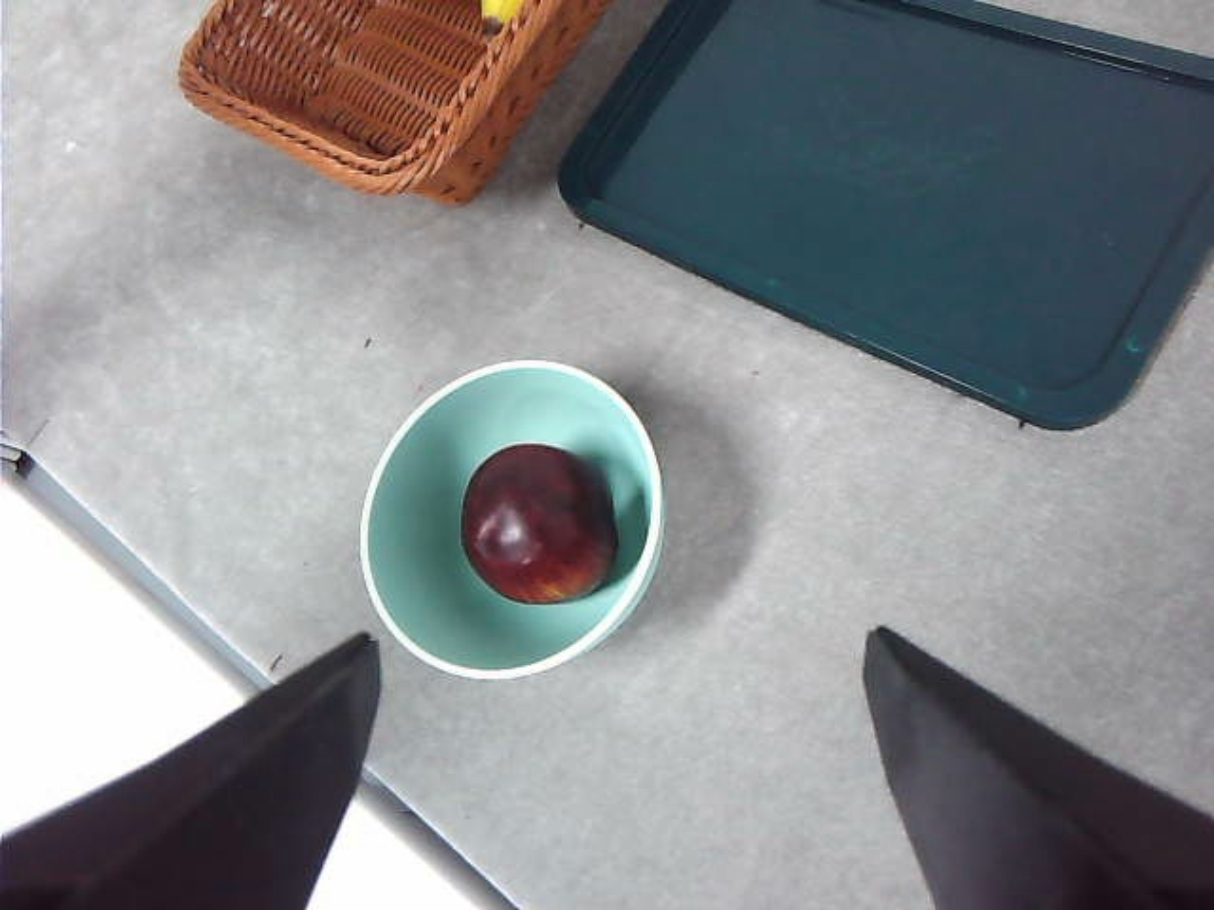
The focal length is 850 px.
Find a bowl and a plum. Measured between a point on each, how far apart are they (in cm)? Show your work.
Bowl: pixel (422, 539), depth ≈ 34.4 cm
Plum: pixel (539, 524), depth ≈ 30.5 cm
Gap in the image plane ≈ 5.2 cm
Depth gap = 34.4 - 30.5 = 3.9 cm
Straight-line distance = √(gap in the image plane² + depth gap²) = √(5.2² + 3.9²) = 6.5 cm
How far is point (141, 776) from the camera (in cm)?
8.4
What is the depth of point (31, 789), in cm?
40.4
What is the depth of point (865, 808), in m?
0.297
